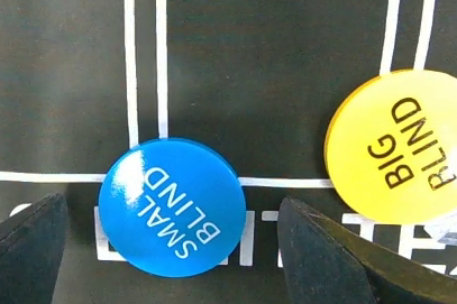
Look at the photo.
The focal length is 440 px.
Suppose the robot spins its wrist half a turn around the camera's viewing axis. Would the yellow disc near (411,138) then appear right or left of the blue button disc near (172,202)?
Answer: Left.
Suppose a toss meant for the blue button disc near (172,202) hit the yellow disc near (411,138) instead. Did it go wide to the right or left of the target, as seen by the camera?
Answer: Right.
